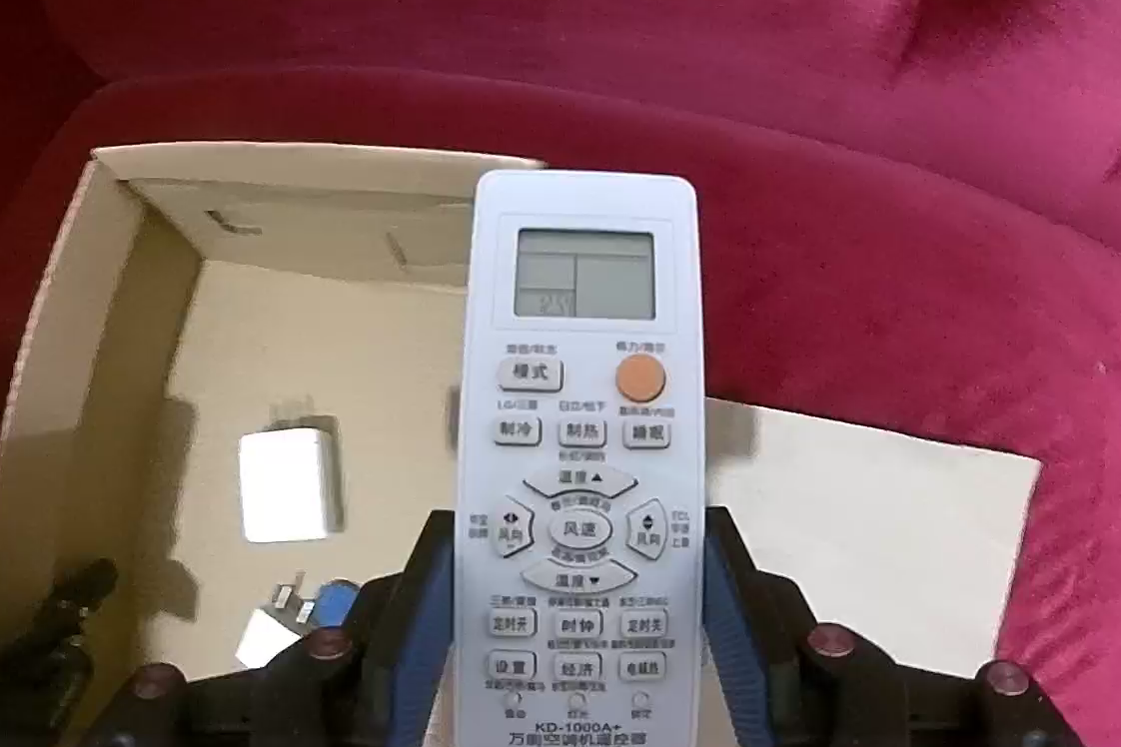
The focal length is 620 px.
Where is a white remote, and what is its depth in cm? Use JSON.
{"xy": [577, 581], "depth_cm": 10.5}
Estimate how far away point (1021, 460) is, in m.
0.271
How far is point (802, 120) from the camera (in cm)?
33.2
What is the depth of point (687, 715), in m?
0.102
